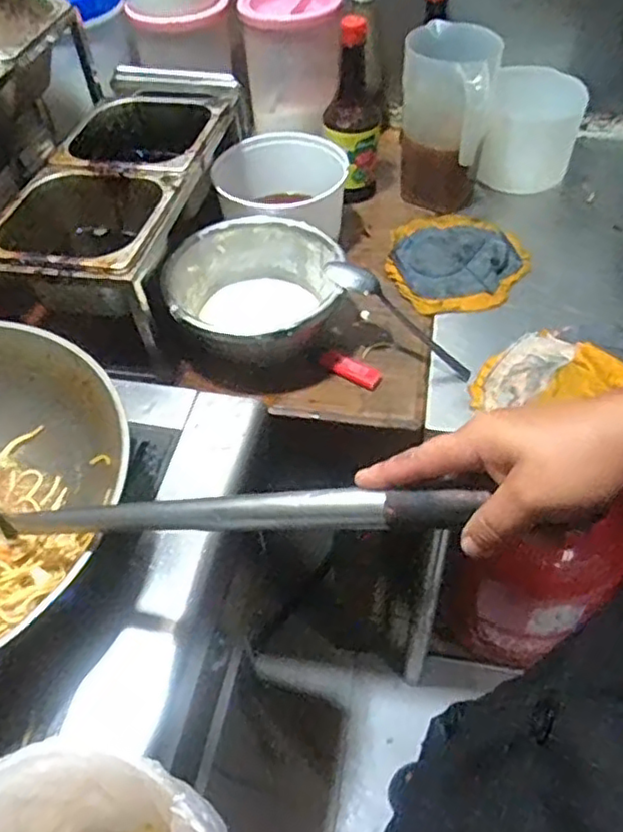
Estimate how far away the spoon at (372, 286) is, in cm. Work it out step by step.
Edges: (325, 264), (470, 373)
Actual size across the view ~ 18.5 cm
Apparent size = sqrt((470 - 325)**2 + (373 - 264)**2) = 181 px
Focal length ~ 670 px
Depth = focal length * actual size / apparent size = 670 * 18.5 / 181 = 68.5 cm
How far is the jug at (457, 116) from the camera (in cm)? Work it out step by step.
Edges: (457, 21), (430, 210)
Actual size across the view ~ 24.5 cm
Apparent size = sqrt((457 - 430)**2 + (210 - 21)**2) = 191 px
Depth = focal length * actual size / apparent size = 670 * 24.5 / 191 = 85.9 cm
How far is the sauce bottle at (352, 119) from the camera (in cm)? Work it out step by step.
Edges: (364, 17), (346, 204)
Actual size across the view ~ 23.5 cm
Apparent size = sqrt((364 - 346)**2 + (204 - 17)**2) = 188 px
Depth = focal length * actual size / apparent size = 670 * 23.5 / 188 = 83.8 cm
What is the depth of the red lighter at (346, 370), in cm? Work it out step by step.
Edges: (321, 356), (380, 383)
Actual size across the view ~ 6.8 cm
Apparent size = sqrt((380 - 321)**2 + (383 - 356)**2) = 65 px
Depth = focal length * actual size / apparent size = 670 * 6.8 / 65 = 70.1 cm
